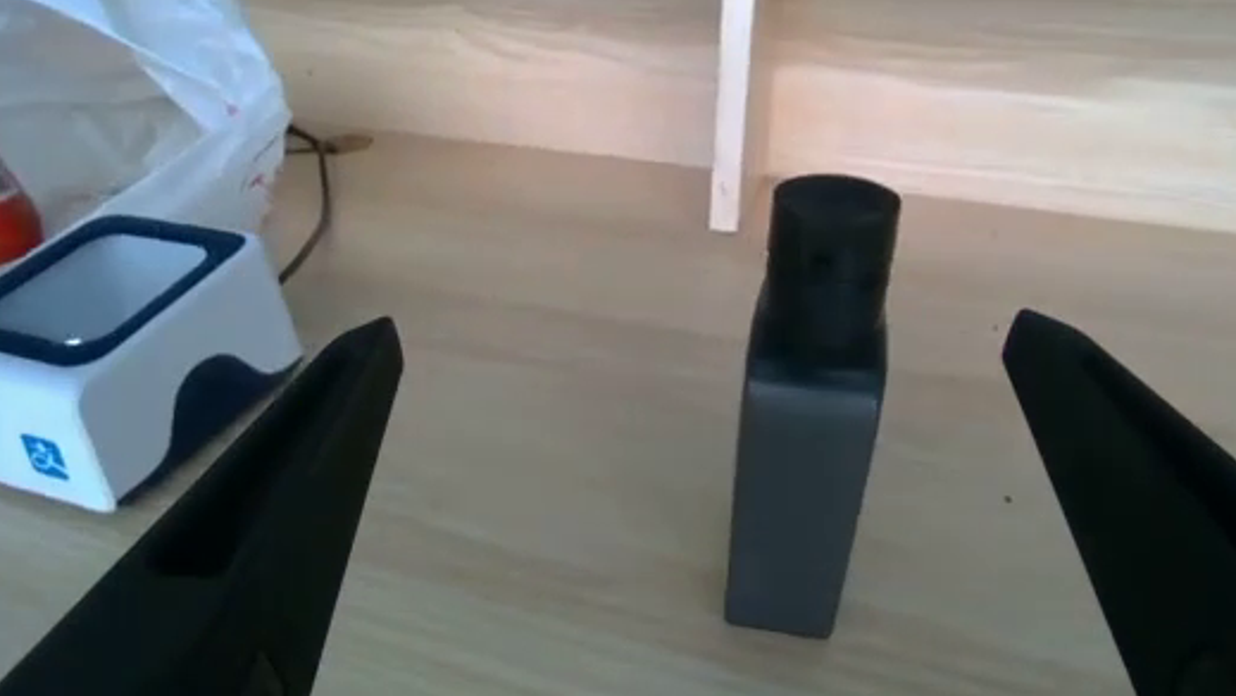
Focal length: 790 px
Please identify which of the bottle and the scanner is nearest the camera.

The bottle

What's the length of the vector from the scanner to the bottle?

Approx. 10.2 inches

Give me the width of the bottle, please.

Approx. 1.3 inches

